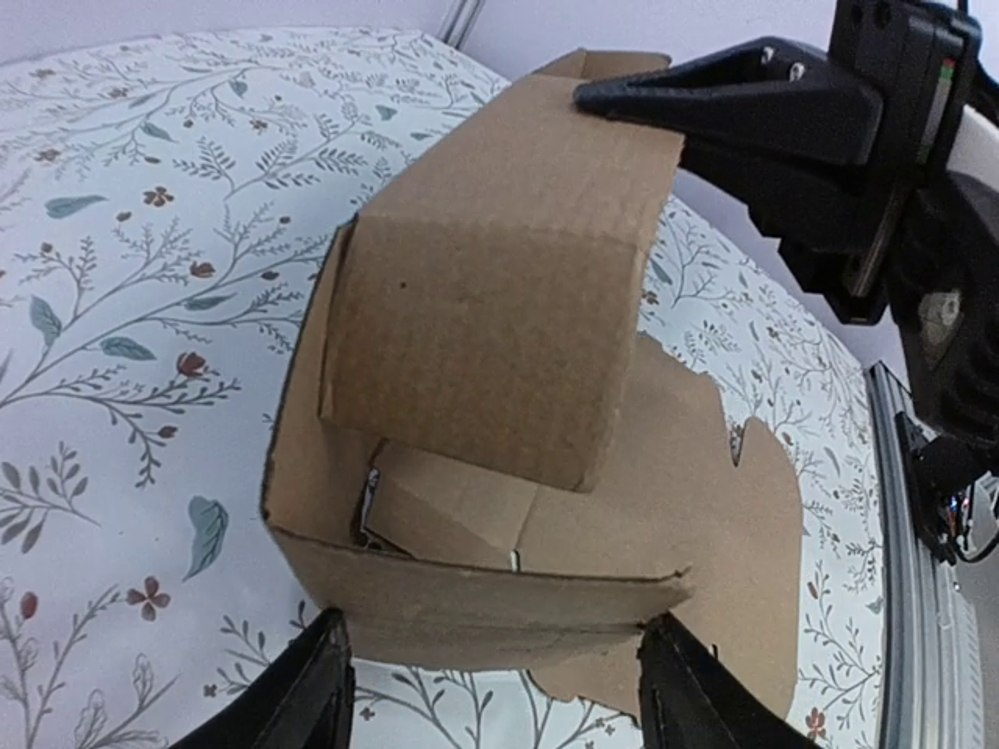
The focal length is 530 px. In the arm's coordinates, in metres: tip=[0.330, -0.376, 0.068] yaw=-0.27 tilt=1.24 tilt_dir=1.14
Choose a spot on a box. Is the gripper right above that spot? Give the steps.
Box: pixel (442, 615)
Where the gripper would land: (497, 641)
Error right in the image ≈ -0.014 m
Error up in the image ≈ 0.001 m
Image right, in the arm's axes = (cos(yaw), sin(yaw)) = (cos(-0.27), sin(-0.27)) = (0.964, -0.267)
Image up, in the arm's axes = (-sin(yaw), cos(yaw)) = (0.267, 0.964)
Move = error right × image right + error up × image up = -0.014 × (0.964, -0.267) + 0.001 × (0.267, 0.964) = (-0.013, 0.005) m
New position = tip + move = (0.330, -0.376) + (-0.013, 0.005) = (0.317, -0.371) m
Length of the move = √((-0.013)² + 0.005²) = 0.014 m
Lined up (within 0.02 m)? 0.014 < 0.02, so yes
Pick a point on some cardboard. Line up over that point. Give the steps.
Cardboard: pixel (494, 266)
Where the gripper would land: (497, 641)
Error right in the image ≈ -0.023 m
Error up in the image ≈ 0.046 m
Image right, in the arm's axes = (cos(yaw), sin(yaw)) = (cos(-0.27), sin(-0.27)) = (0.964, -0.267)
Image up, in the arm's axes = (-sin(yaw), cos(yaw)) = (0.267, 0.964)
Move = error right × image right + error up × image up = -0.023 × (0.964, -0.267) + 0.046 × (0.267, 0.964) = (-0.010, 0.050) m
New position = tip + move = (0.330, -0.376) + (-0.010, 0.050) = (0.320, -0.326) m
Length of the move = √((-0.010)² + 0.050²) = 0.051 m
Lined up already (within 0.02 m)? 0.051 ≥ 0.02, so no
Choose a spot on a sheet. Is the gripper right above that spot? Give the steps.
Sheet: pixel (181, 172)
Where the gripper would land: (497, 641)
Error right in the image ≈ -0.157 m
Error up in the image ≈ 0.214 m
Image right, in the arm's axes = (cos(yaw), sin(yaw)) = (cos(-0.27), sin(-0.27)) = (0.964, -0.267)
Image up, in the arm's axes = (-sin(yaw), cos(yaw)) = (0.267, 0.964)
Move = error right × image right + error up × image up = -0.157 × (0.964, -0.267) + 0.214 × (0.267, 0.964) = (-0.094, 0.248) m
New position = tip + move = (0.330, -0.376) + (-0.094, 0.248) = (0.236, -0.128) m
Length of the move = √((-0.094)² + 0.248²) = 0.265 m
Lined up (within 0.02 m)? 0.265 ≥ 0.02, so no
